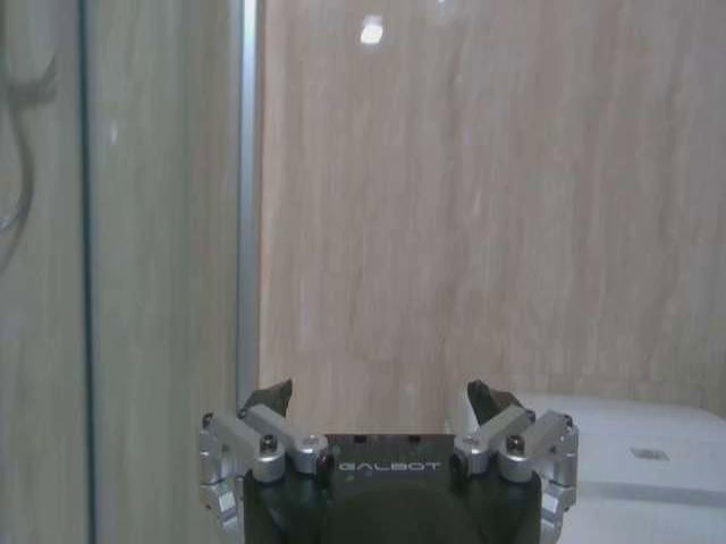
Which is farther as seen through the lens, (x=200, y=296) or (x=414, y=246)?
(x=414, y=246)

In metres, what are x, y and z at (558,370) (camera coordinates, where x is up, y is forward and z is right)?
(-0.124, 0.654, 0.351)

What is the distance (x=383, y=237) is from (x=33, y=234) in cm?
62.1

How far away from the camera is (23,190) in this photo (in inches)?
25.41

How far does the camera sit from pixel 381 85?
0.660m

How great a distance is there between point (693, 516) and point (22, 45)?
111.6 cm

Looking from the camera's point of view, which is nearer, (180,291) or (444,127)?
(180,291)

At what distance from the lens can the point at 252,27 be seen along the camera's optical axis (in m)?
0.615

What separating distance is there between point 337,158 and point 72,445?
614 millimetres

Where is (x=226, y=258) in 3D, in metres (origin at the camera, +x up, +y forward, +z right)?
(0.024, 0.620, -0.232)

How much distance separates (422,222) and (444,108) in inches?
6.25

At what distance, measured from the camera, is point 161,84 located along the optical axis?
589mm

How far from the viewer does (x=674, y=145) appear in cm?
63.7

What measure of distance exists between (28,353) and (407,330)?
68.6 centimetres

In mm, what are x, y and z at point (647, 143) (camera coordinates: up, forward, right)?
(179, 639, 503)

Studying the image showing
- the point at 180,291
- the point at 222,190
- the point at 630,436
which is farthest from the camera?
the point at 222,190

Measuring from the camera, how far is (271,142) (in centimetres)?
66.7

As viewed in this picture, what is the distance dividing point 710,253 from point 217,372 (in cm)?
85.8

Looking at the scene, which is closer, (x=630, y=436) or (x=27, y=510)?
(x=630, y=436)

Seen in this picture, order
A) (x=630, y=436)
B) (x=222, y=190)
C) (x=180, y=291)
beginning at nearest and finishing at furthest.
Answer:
(x=630, y=436)
(x=180, y=291)
(x=222, y=190)

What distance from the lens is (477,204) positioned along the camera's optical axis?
0.655 metres

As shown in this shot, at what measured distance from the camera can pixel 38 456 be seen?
667 millimetres

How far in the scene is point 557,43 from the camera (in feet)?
2.112
